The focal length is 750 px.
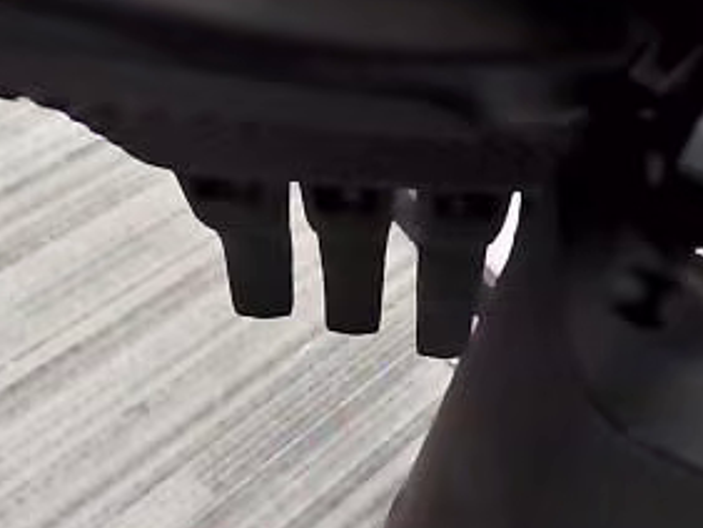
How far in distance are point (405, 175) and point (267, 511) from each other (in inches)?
23.09

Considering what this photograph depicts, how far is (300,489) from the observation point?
2.053ft

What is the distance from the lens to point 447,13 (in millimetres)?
52

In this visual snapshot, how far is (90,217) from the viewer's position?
0.727 metres

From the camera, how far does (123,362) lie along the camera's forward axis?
2.166 ft

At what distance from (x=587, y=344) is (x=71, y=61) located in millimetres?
45

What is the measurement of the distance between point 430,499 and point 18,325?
2.143 feet

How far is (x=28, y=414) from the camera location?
2.057ft

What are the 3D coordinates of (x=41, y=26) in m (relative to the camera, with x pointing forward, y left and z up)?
(0.058, 0.021, 0.016)

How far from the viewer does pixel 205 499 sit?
61.1 centimetres

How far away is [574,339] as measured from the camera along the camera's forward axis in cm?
6.1

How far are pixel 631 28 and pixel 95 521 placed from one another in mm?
622

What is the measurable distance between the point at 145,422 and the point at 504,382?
24.05 inches

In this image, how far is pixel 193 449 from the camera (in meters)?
0.630

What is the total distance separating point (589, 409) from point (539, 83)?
26 millimetres

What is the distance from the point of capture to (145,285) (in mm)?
700

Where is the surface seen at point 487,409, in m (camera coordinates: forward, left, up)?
(0.070, -0.013, -0.014)

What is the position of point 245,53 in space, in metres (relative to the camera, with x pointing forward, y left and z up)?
(0.057, 0.007, 0.014)
